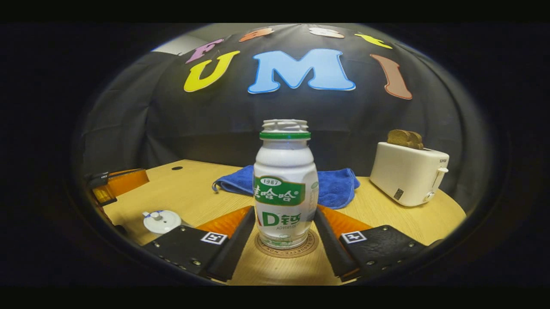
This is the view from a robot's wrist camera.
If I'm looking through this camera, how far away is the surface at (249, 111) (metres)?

It's about 0.435 m away.

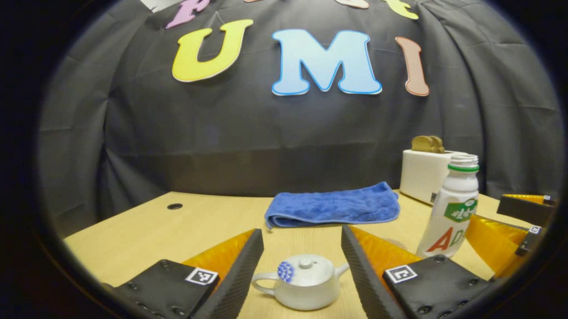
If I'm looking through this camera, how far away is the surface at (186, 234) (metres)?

It's about 0.353 m away.

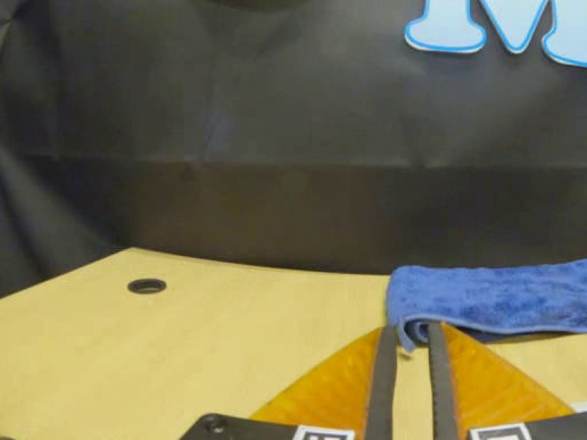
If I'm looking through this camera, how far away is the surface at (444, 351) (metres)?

It's about 0.117 m away.

